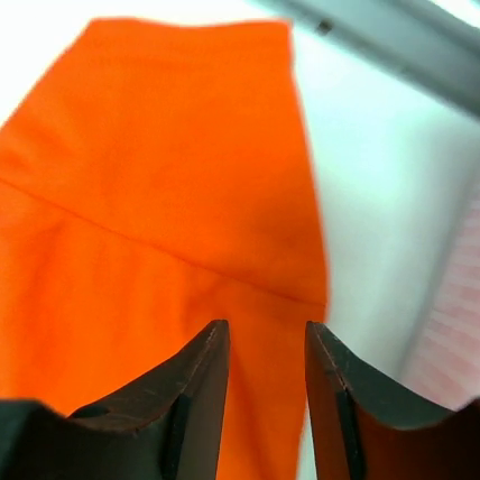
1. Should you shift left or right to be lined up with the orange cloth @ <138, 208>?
left
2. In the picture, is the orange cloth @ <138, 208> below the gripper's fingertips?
no
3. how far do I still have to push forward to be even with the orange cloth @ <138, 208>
74 mm
